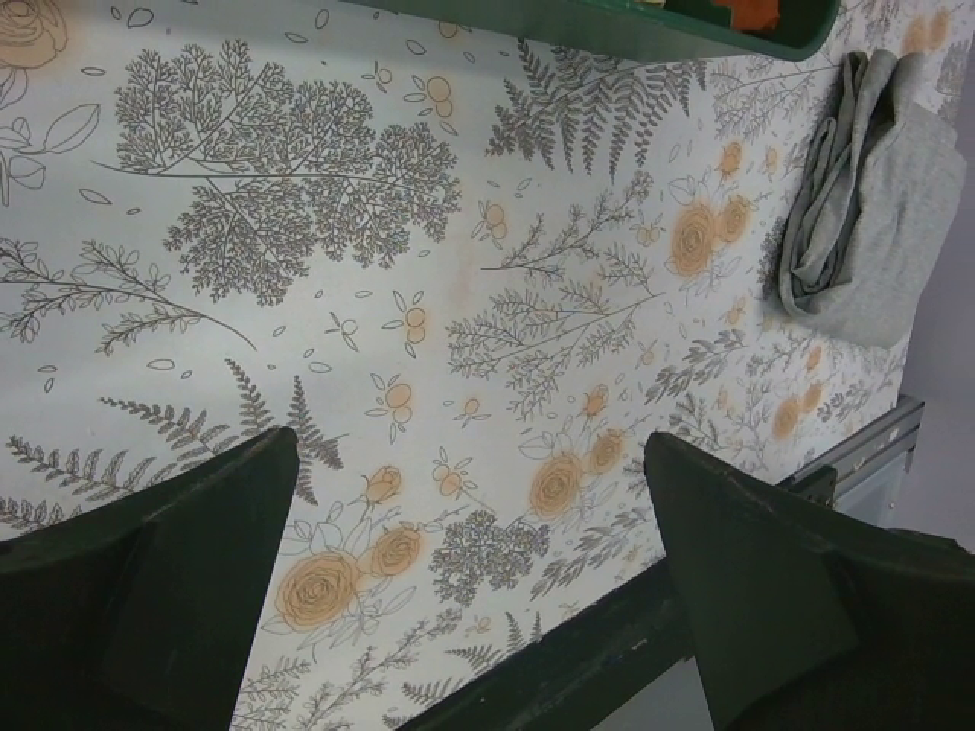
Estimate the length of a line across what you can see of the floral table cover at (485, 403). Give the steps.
Physical size ≈ 34.4 cm
Endpoints: (485, 32), (485, 669)
Size in the image = 669 - 32 = 637 px
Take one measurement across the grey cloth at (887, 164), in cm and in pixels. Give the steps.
Physical size ≈ 19.9 cm
Endpoints: (835, 336), (921, 55)
Size in the image = √((921 - 835)² + (336 - 55)²) = 294 px
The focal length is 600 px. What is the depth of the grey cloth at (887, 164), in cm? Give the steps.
Depth = focal length × physical size / size in the image = 600 × 19.9 / 294 = 40.6 cm
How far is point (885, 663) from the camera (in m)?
0.063
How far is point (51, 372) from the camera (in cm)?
19.5
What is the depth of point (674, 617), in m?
0.482
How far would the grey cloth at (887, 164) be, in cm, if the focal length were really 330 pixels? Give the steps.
Depth = focal length × physical size / size in the image = 330 × 19.9 / 294 = 22.3 cm
